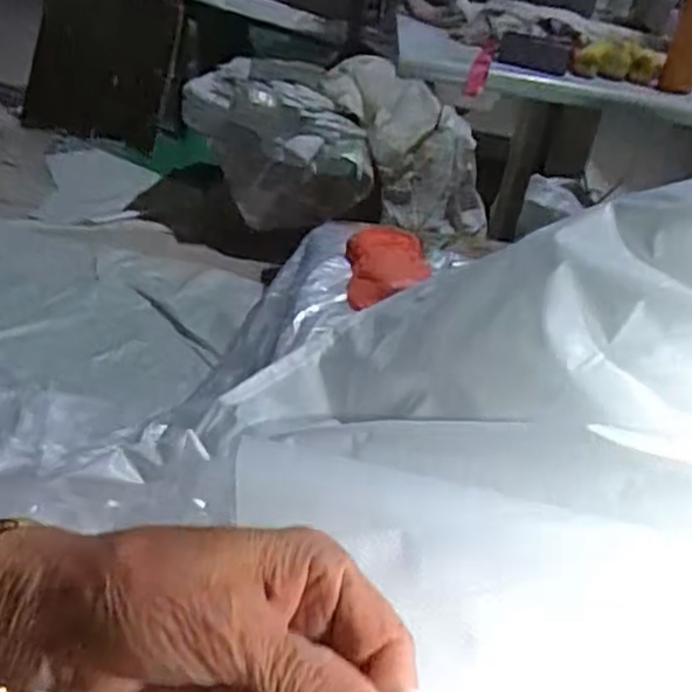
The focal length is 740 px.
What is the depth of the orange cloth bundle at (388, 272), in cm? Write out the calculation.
Endpoints: (350, 267), (431, 268)
Real size ≈ 12.3 cm
Size in the image = √((431 - 350)² + (268 - 267)²) = 81 px
Depth = focal length × real size / size in the image = 740 × 12.3 / 81 = 112.4 cm
